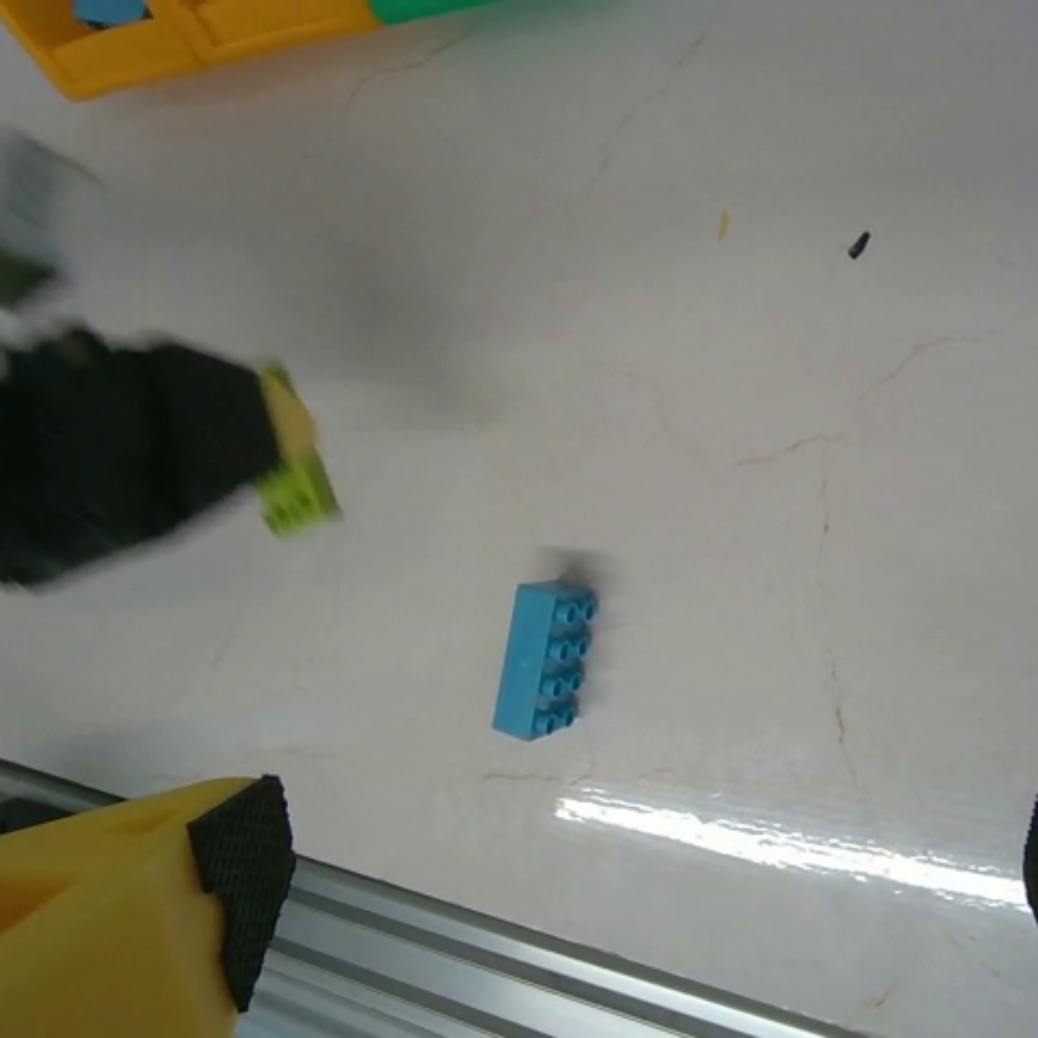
| the long blue brick seen at column 552, row 615 overall length | 6.6 centimeters. |
